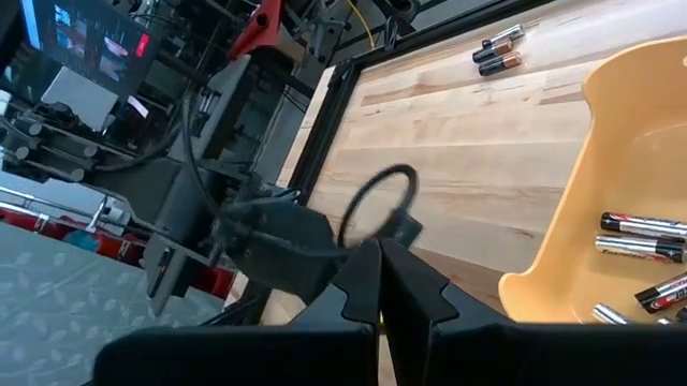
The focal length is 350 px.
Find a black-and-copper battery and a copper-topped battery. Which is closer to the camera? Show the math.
Black-and-copper battery: at (659, 296), depth: about 22.6 cm
Copper-topped battery: at (509, 60), depth: about 40.9 cm
Depths: 22.6 < 40.9
Closer to the camera: black-and-copper battery
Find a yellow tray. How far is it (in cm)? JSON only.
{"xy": [628, 178], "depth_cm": 27.0}
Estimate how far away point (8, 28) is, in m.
2.523
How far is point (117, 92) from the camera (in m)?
1.221
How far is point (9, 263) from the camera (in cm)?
164.7
